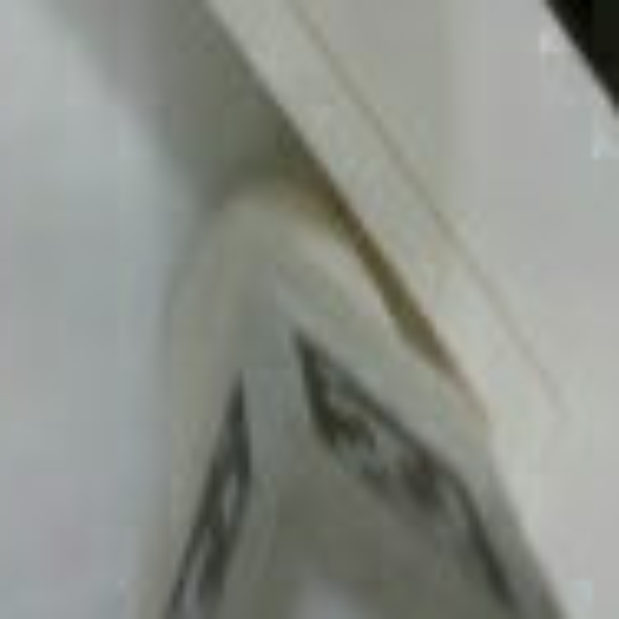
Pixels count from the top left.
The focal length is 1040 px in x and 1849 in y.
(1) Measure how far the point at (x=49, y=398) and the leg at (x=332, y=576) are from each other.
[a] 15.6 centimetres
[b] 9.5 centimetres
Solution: b
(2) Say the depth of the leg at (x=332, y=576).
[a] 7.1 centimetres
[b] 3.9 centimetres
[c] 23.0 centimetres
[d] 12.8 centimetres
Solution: a
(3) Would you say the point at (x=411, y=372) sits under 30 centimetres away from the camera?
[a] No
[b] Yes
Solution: b
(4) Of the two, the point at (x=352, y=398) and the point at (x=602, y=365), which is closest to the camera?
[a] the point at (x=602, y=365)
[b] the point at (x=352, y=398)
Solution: b
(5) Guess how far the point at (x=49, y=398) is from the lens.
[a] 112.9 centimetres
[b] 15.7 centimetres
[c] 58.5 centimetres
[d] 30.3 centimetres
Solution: b
